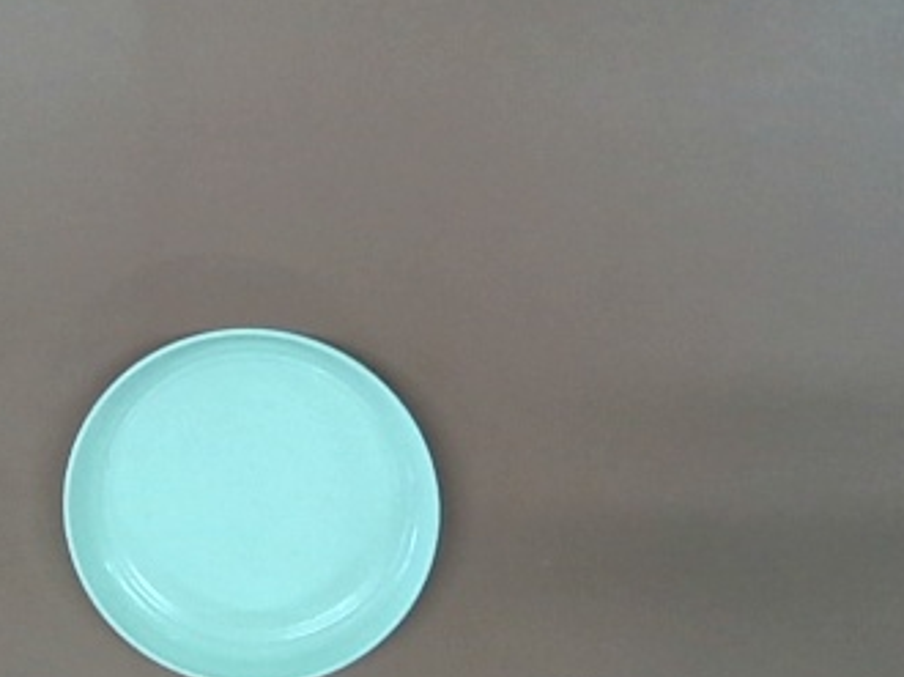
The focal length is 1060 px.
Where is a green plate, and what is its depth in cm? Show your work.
Position in the image: (253, 511)
Edges: (64, 509), (442, 509)
Apparent span = 442 - 64 = 378 px
Physical span ~ 19.9 cm
Distance = focal length * physical span / apparent span = 1060 * 19.9 / 378 = 55.8 cm
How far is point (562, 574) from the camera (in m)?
0.580
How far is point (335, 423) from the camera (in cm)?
56.5
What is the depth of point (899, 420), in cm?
55.8
